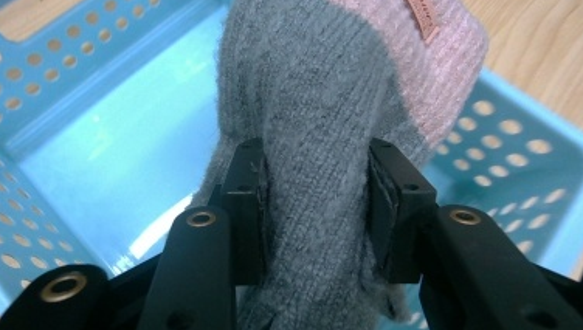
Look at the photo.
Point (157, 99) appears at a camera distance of 0.25 metres.
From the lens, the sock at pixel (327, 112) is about 0.09 metres away.
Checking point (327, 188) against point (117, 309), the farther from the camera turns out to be point (327, 188).
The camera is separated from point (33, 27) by 0.28 metres.
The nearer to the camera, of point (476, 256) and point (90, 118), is point (476, 256).
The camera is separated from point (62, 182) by 0.23 metres.
